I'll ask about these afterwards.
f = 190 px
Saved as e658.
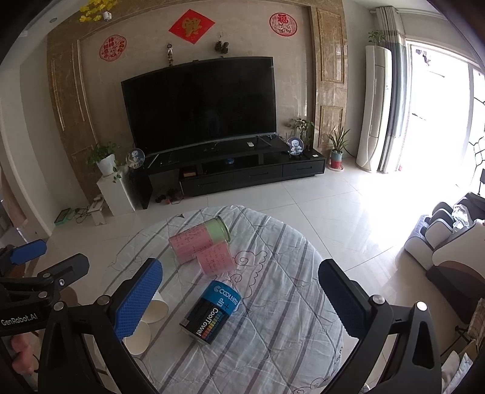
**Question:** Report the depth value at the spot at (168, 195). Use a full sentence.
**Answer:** The spot at (168, 195) has a depth from the camera of 192.2 centimetres.

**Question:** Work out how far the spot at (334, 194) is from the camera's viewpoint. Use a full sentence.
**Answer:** From the lens, the spot at (334, 194) is about 175.6 centimetres away.

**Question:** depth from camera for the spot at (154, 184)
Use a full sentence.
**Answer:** The picture puts the spot at (154, 184) at a depth of 208.8 centimetres.

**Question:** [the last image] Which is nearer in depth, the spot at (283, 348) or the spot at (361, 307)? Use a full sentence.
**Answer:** Out of the spot at (283, 348) and the spot at (361, 307), closest to the camera is the spot at (361, 307).

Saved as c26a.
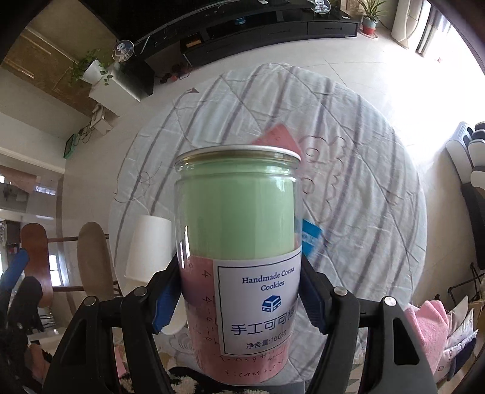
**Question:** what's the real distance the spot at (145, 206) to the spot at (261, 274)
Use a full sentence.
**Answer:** distance from the spot at (145, 206) to the spot at (261, 274) is roughly 27.6 centimetres

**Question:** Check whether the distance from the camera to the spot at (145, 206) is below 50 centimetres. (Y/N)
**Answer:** Y.

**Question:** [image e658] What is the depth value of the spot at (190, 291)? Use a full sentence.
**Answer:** The spot at (190, 291) has a depth from the camera of 35.9 centimetres.

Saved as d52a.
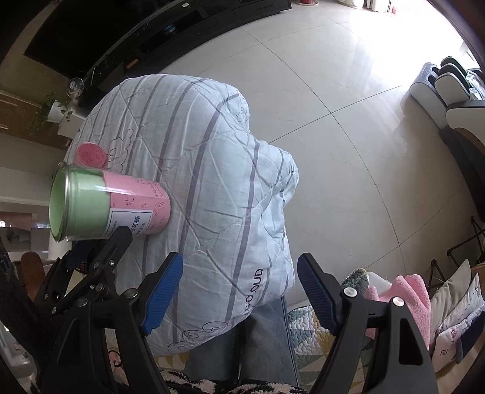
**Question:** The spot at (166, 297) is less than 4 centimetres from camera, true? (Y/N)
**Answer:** N.

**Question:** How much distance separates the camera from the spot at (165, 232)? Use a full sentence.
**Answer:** In camera coordinates, the spot at (165, 232) has a depth of 21.3 centimetres.

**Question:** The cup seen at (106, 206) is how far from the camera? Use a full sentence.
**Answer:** The camera sees the cup seen at (106, 206) at a depth of 12.7 centimetres.

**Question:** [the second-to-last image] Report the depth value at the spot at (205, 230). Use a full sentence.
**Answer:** In camera coordinates, the spot at (205, 230) has a depth of 7.7 centimetres.

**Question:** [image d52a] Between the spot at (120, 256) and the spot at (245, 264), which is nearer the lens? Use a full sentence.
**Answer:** Of the two, the spot at (245, 264) and the spot at (120, 256), the one nearest the camera is the spot at (120, 256).

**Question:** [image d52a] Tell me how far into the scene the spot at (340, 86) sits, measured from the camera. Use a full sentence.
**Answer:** The camera is separated from the spot at (340, 86) by 81.7 centimetres.

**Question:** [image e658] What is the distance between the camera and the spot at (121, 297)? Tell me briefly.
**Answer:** The spot at (121, 297) sits 6.7 centimetres from the camera.

